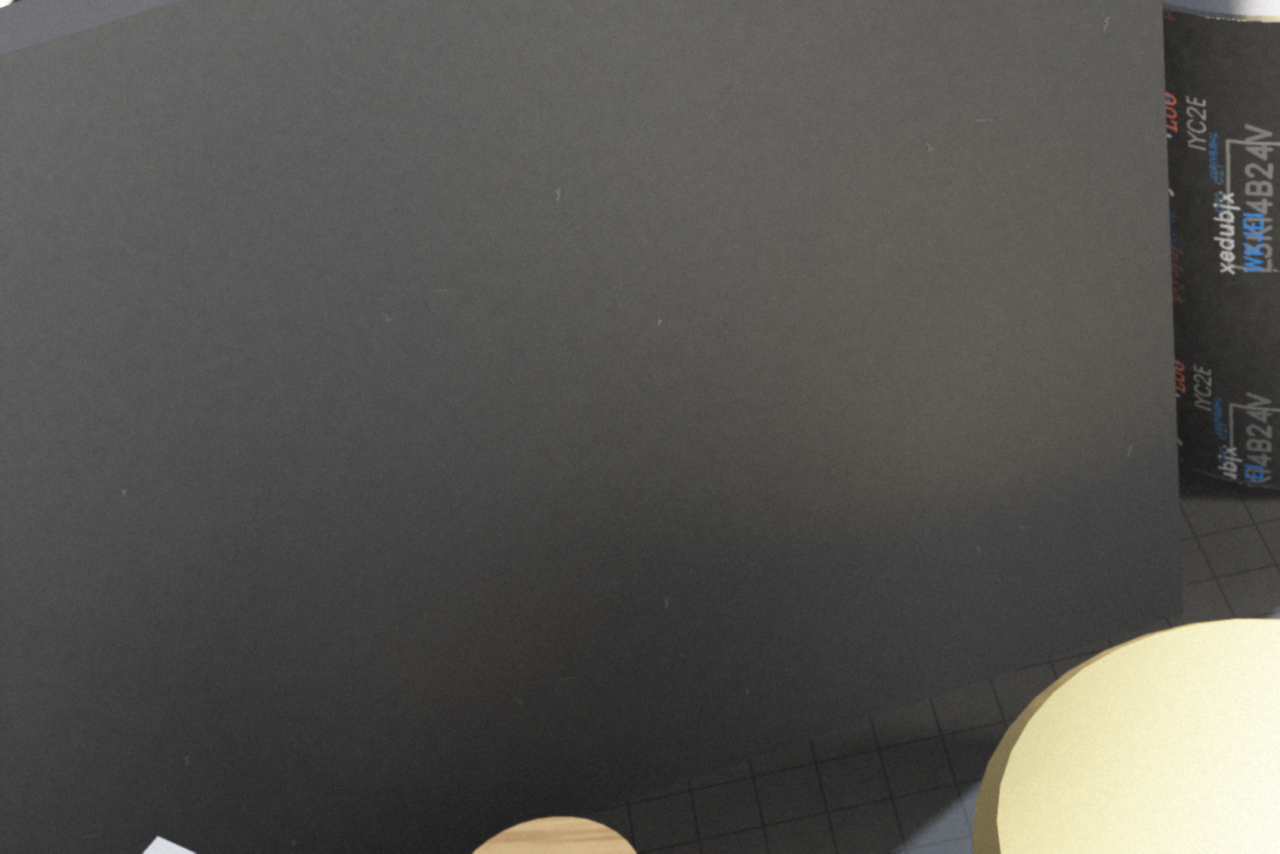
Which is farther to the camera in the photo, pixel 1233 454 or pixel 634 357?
pixel 1233 454

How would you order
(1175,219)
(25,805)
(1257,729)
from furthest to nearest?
(1175,219), (25,805), (1257,729)

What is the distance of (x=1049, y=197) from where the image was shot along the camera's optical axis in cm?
30.8

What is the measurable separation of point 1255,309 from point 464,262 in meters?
0.152

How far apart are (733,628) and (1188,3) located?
12.7 centimetres

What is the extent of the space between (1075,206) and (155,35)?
0.139m

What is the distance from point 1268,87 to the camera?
0.331 metres

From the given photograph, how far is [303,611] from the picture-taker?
0.320m

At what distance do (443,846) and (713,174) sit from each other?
138 mm

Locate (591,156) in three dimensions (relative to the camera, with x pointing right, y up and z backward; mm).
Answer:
(-7, 38, -284)

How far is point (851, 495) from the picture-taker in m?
0.334

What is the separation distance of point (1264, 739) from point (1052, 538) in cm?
6.0

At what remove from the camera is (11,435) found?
0.287 metres

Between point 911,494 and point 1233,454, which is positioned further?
point 1233,454

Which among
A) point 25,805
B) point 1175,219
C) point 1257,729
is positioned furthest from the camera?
point 1175,219

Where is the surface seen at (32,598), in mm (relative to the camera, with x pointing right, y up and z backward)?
(-91, -26, -305)

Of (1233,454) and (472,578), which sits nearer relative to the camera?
(472,578)

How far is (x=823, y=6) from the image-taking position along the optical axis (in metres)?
0.279

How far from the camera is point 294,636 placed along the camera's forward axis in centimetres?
32.2

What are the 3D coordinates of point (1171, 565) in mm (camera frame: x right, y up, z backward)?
(95, -25, -364)

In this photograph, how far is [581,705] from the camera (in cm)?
34.7

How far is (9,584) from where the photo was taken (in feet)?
0.992

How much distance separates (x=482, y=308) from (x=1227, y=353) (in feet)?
0.492
